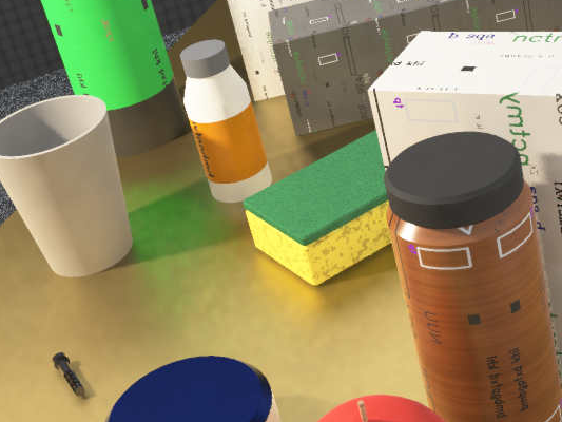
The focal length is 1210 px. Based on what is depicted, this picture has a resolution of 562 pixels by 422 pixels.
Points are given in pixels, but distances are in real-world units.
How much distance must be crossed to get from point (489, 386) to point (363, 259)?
0.213m

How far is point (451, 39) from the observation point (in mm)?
570

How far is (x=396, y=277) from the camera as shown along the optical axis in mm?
697

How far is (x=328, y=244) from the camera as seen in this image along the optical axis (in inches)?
27.61

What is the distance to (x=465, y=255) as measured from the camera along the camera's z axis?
1.585 ft

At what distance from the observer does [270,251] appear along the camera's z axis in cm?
74.2

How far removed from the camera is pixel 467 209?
18.71 inches

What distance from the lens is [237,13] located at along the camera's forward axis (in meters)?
0.908

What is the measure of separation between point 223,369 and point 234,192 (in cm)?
22.9

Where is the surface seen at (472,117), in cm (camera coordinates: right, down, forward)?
(8.3, -4.1, 52.7)

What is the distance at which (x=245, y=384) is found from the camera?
589 millimetres

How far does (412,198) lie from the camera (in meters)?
0.482

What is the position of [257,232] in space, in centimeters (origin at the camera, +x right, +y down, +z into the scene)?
(-1.4, 1.3, 74.5)

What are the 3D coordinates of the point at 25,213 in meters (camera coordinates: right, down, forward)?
(-0.160, 0.002, 0.760)
